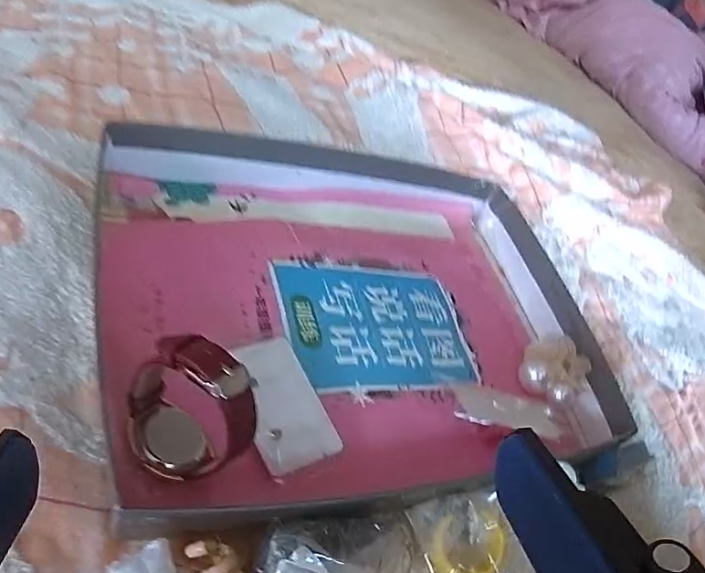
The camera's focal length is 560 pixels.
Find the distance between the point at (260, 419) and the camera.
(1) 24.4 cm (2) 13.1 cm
(1)
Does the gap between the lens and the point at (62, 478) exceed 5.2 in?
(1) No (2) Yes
(2)
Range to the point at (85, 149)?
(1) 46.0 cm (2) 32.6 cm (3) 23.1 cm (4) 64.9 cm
(2)
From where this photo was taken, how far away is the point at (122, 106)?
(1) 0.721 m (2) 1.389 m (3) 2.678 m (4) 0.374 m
(4)
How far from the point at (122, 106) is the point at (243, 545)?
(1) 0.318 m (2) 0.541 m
(1)
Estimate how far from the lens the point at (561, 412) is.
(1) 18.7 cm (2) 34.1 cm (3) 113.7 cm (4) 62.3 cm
(2)
